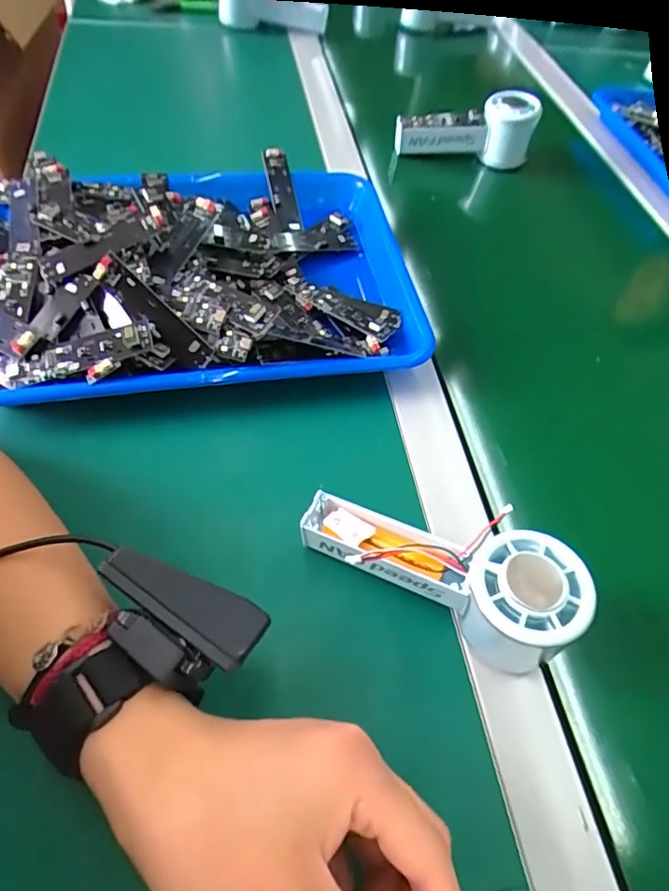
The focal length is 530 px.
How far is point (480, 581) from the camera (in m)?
0.26
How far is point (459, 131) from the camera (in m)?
0.58
